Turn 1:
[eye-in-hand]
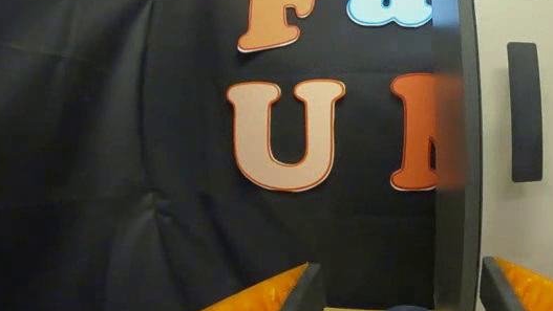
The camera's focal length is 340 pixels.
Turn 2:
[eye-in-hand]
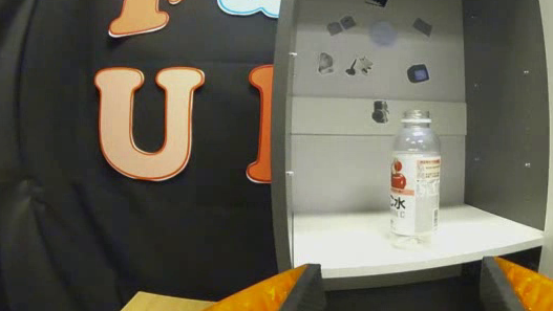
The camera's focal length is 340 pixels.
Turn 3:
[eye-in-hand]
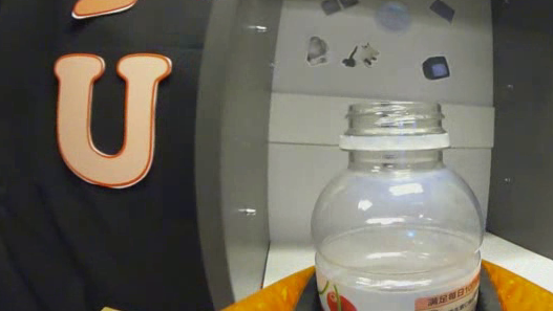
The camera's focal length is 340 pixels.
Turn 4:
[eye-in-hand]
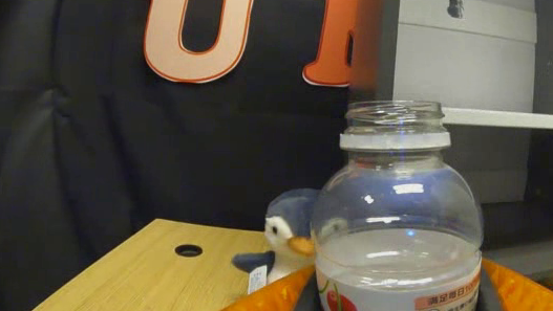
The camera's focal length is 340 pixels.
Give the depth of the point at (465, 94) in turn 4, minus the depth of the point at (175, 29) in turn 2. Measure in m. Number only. -0.287
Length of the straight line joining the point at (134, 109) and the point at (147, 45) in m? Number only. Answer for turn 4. 0.180
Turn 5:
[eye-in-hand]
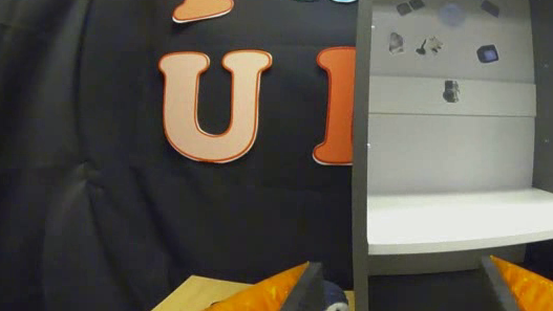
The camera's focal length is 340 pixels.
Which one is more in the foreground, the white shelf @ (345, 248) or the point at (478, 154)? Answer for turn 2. white shelf @ (345, 248)
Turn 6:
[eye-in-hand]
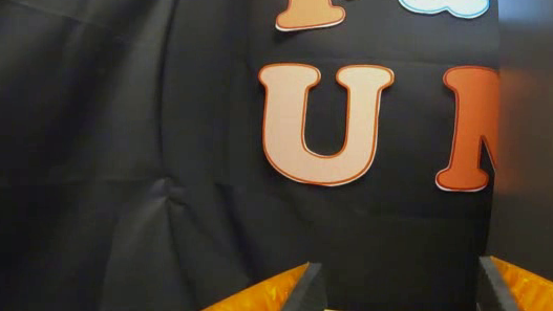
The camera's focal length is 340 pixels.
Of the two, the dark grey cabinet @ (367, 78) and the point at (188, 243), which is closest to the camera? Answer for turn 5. dark grey cabinet @ (367, 78)
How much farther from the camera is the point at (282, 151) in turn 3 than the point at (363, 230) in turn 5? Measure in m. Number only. 0.146
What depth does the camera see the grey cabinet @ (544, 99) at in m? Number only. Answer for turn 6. 0.294
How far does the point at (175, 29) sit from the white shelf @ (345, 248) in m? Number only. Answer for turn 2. 0.724
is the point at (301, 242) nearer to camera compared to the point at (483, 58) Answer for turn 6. no
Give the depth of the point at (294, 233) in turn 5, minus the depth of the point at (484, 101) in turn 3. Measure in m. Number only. 0.384
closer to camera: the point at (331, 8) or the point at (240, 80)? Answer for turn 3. point at (240, 80)
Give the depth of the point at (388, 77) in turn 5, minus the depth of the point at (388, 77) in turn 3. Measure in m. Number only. 0.111
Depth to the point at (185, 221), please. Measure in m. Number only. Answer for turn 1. 0.968
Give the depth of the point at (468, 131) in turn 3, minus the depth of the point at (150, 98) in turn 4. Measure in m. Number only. -0.358
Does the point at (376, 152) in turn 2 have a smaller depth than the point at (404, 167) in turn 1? yes
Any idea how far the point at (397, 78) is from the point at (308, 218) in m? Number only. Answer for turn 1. 0.448
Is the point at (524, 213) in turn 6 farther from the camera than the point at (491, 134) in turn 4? no
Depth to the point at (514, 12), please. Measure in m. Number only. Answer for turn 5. 0.495
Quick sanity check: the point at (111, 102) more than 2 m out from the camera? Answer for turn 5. no
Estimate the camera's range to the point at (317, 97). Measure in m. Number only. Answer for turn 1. 0.805
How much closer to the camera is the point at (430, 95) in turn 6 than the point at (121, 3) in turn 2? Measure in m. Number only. 0.152
